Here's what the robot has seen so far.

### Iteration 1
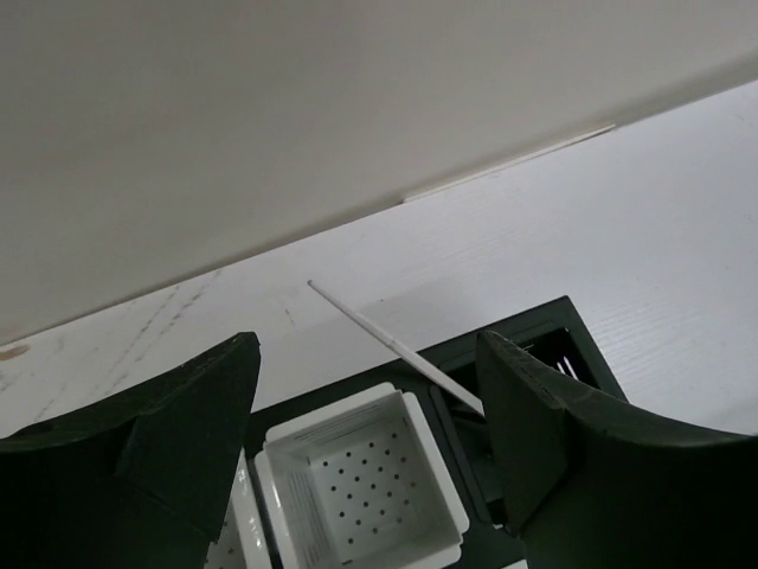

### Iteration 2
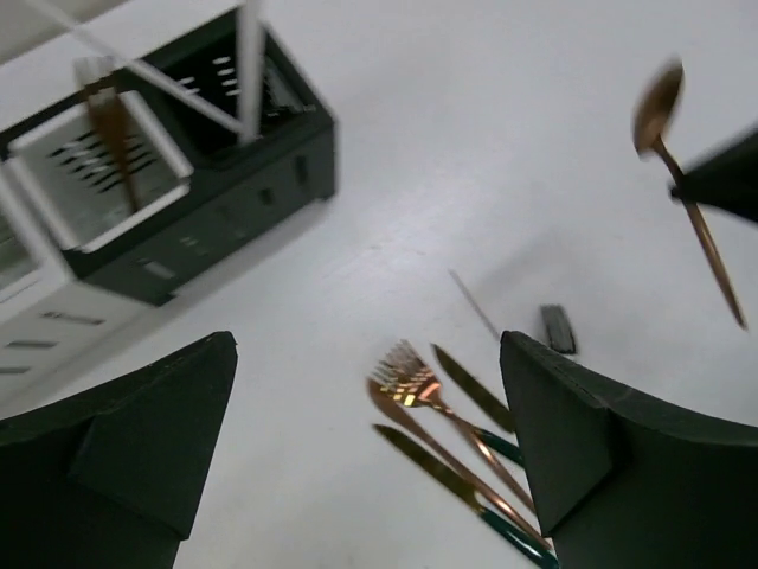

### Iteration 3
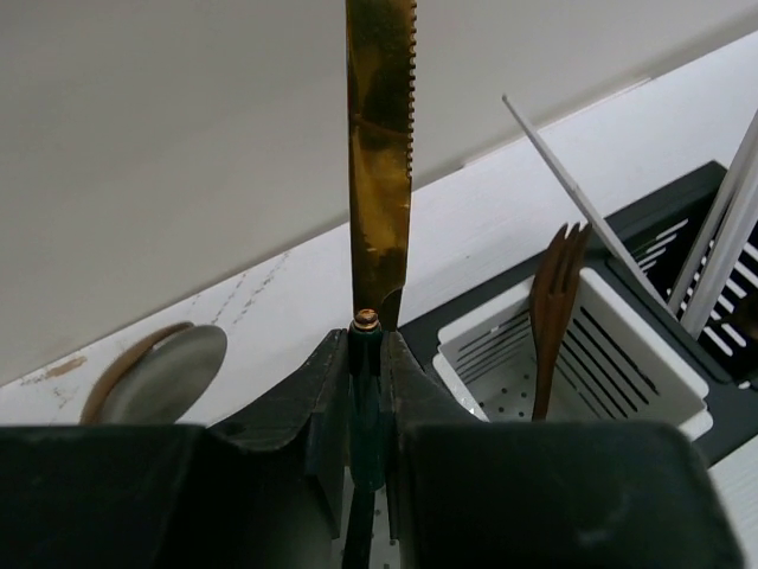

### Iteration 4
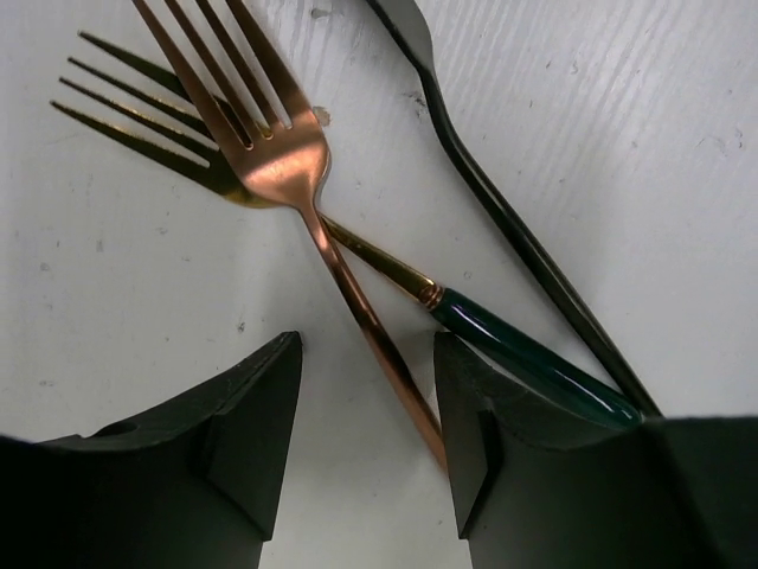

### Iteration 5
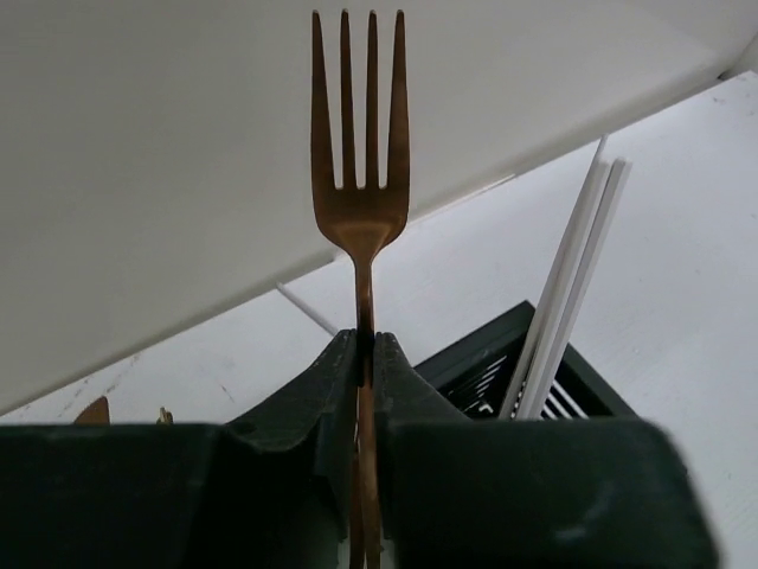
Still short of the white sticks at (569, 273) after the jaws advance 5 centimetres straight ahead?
yes
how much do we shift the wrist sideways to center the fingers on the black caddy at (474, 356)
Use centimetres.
right by 5.1 centimetres
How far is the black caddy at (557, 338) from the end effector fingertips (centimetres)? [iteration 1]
~14.5 centimetres
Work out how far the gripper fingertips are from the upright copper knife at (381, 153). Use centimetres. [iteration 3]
~6.2 centimetres
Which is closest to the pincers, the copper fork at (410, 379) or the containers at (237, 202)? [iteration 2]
the containers
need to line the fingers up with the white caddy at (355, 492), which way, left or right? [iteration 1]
left
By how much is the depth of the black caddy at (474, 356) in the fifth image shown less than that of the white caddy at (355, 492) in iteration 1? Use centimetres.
8.9 centimetres
